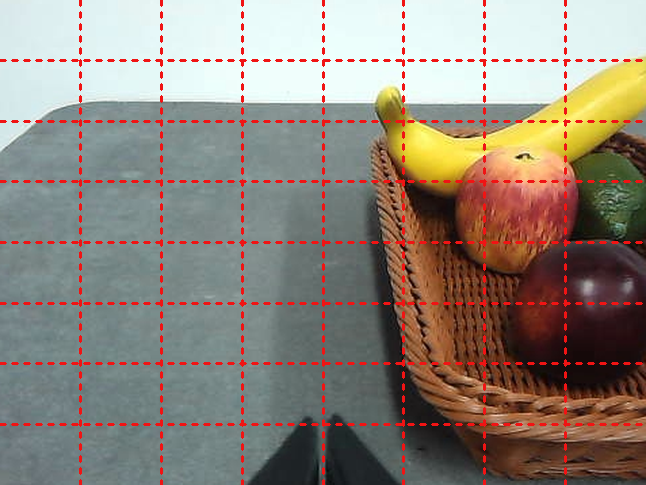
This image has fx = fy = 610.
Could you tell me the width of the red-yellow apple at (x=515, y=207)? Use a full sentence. From the image, the width of the red-yellow apple at (x=515, y=207) is estimated at 68 mm.
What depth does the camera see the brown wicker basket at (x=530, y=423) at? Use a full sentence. Relative to the camera, the brown wicker basket at (x=530, y=423) sits at a depth of 205 mm.
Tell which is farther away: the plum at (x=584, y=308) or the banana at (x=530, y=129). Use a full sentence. Given the plum at (x=584, y=308) and the banana at (x=530, y=129), the farther one from the lens is the banana.
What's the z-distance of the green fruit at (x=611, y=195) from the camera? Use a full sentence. In this image, the depth of the green fruit at (x=611, y=195) is roughly 365 mm.
